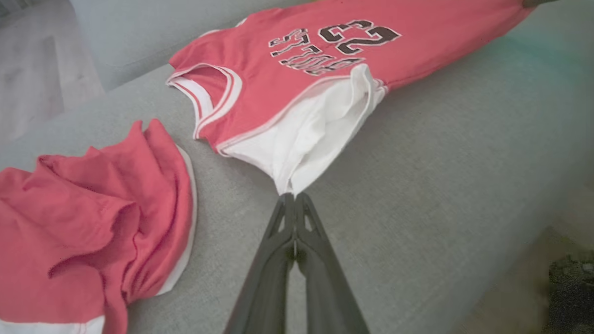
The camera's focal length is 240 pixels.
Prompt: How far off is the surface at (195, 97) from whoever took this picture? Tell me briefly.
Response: 11.8 in from the camera.

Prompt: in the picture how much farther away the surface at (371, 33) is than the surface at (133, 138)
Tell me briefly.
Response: 4.2 in, approximately.

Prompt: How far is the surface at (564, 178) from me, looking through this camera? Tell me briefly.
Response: About 9.3 in.

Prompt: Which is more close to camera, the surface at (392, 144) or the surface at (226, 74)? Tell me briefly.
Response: The surface at (392, 144) is in front.

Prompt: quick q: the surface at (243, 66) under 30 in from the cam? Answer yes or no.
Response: yes

